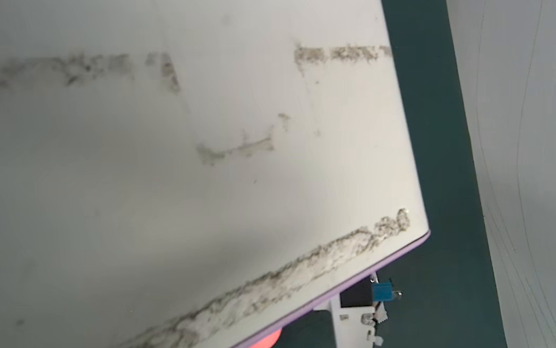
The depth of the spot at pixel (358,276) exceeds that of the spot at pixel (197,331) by 3cm.
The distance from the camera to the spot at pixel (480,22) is 62cm.
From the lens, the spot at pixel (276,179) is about 13cm away.
